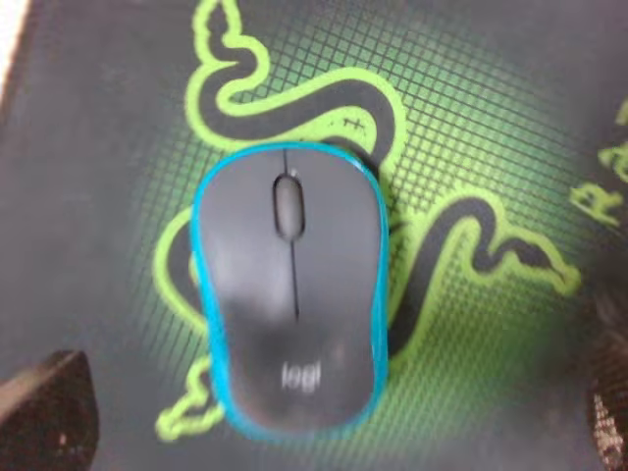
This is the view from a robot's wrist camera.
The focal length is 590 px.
The approach depth from the fingertips to the mouse at (291, 288) is about 42 millimetres.
The mouse at (291, 288) is positioned to the gripper's left.
